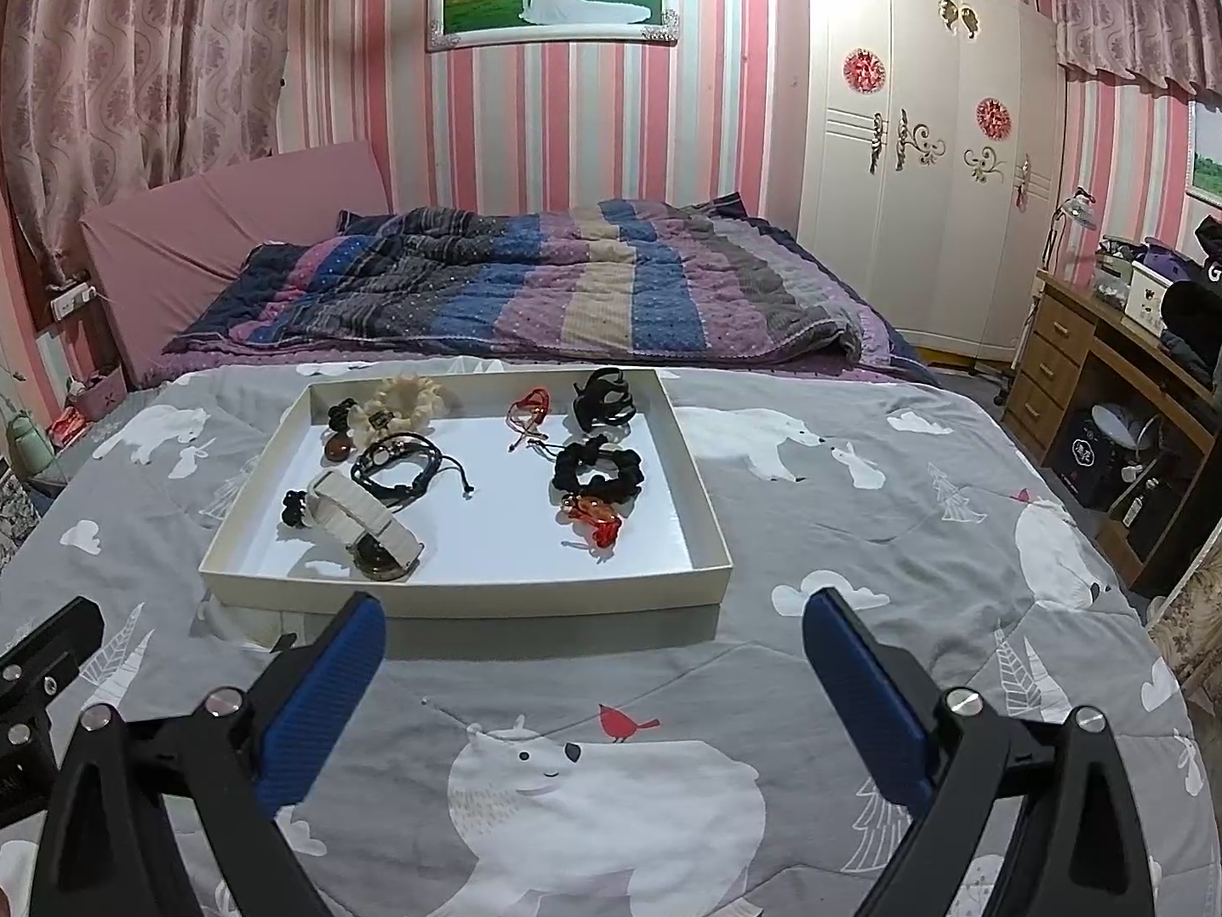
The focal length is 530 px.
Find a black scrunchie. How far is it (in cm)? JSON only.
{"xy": [615, 490], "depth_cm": 36.6}
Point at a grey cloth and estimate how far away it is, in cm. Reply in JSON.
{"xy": [710, 848], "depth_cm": 17.8}
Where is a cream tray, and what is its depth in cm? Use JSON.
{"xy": [502, 552], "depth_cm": 33.2}
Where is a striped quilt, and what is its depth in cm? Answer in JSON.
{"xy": [620, 279], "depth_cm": 147.2}
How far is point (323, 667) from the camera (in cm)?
8.0
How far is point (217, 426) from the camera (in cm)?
44.0
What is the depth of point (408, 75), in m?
2.296
